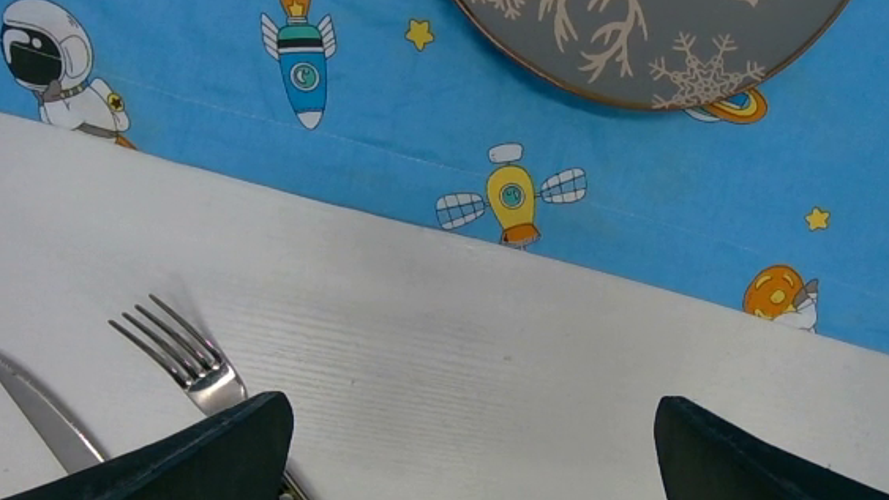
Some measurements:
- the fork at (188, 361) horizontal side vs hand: Left
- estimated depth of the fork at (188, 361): 27.9 centimeters
